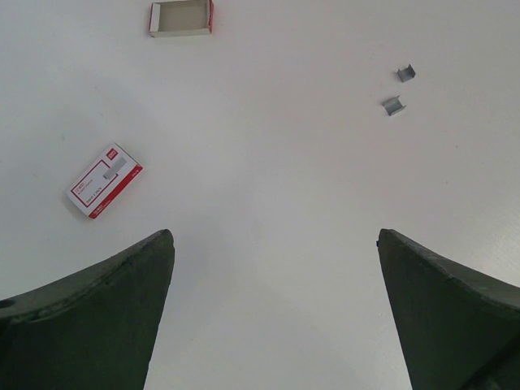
**Is the small cardboard box located at (x=180, y=18) beyond where the jaws end up after a 43 centimeters advance along their pointing direction? True or false?**
False

**Is the small red-and-white box located at (x=99, y=184) beyond where the jaws end up after a 8 centimeters advance along their pointing direction? True or false?**
True

**hmm, the small red-and-white box located at (x=99, y=184)... left of my hand or right?**
Left

**quick check: the small cardboard box located at (x=180, y=18) left or right of the tool tip**
Left

